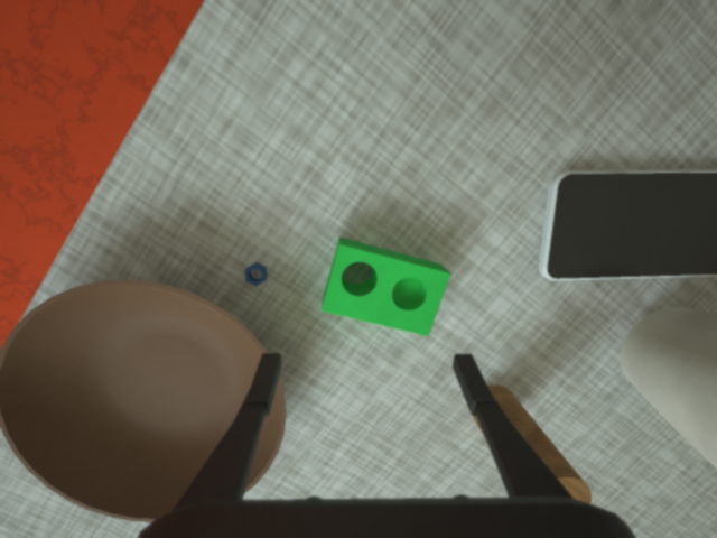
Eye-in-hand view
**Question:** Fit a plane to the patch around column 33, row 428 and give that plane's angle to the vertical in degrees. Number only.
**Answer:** 38

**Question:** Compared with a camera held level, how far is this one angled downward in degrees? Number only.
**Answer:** 75

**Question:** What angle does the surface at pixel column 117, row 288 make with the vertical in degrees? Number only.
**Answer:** 37

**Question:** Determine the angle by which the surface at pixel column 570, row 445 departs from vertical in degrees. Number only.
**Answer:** 90

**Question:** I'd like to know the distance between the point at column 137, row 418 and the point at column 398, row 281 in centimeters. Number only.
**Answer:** 21

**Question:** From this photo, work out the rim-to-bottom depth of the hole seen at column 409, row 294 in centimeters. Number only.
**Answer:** 1

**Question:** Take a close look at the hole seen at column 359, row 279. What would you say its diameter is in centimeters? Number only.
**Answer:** 2

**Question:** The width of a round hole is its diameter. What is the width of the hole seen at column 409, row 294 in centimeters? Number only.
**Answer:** 2

